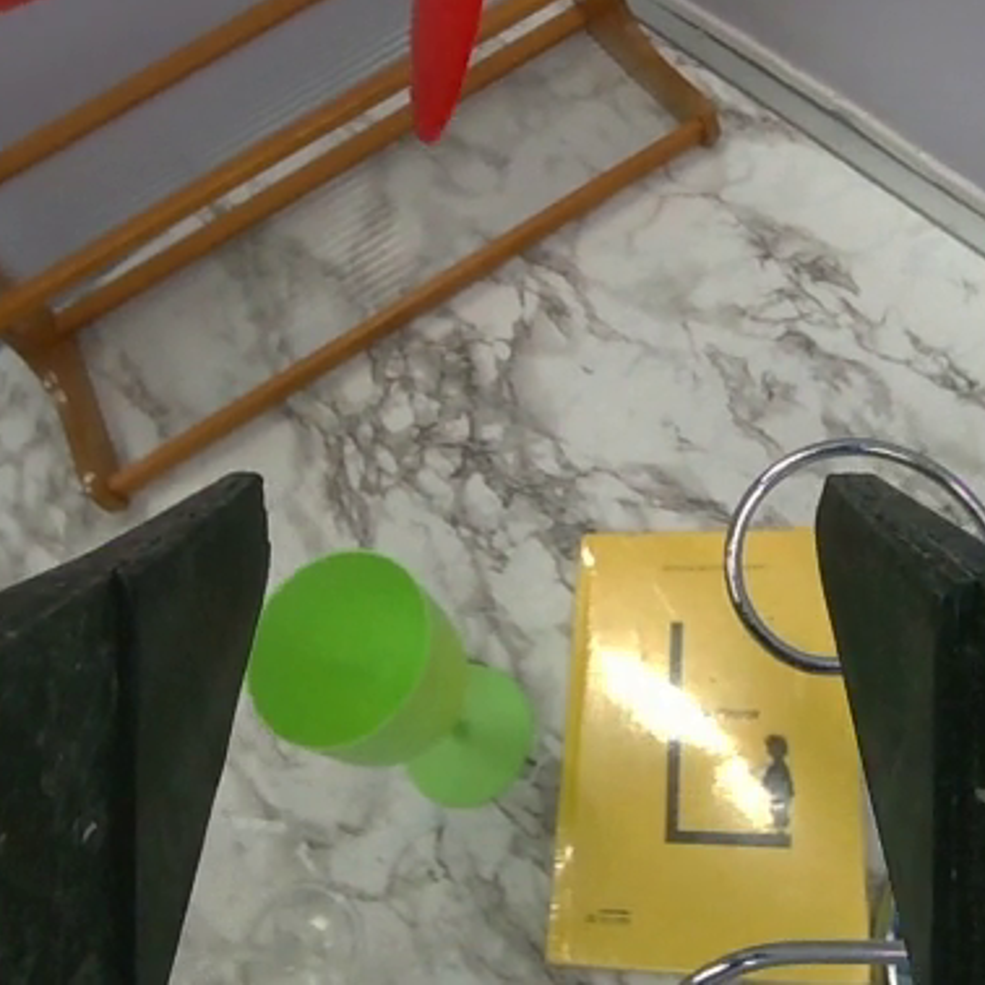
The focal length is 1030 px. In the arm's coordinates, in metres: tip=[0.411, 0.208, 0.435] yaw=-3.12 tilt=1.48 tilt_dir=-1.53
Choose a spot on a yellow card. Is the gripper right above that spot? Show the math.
Yellow card: at (704, 780)
Spot straight below the gripper: (761, 873)
Gap right in the image ~ -0.023 m
Gap up in the image ~ 0.044 m
Image right, in the arm's axes = (cos(yaw), sin(yaw)) = (cos(-3.12), sin(-3.12)) = (-1.000, -0.022)
Image up, in the arm's axes = (-sin(yaw), cos(yaw)) = (0.022, -1.000)
Move = gap right * image right + gap up * image up = -0.023 * (-1.000, -0.022) + 0.044 * (0.022, -1.000) = (0.024, -0.043) m
New position = tip + move = (0.411, 0.208) + (0.024, -0.043) = (0.435, 0.165) m
Length of the move = sqrt(0.024**2 + (-0.043)**2) = 0.049 m
Lined up (within 0.02 m)? 0.049 >= 0.02, so no
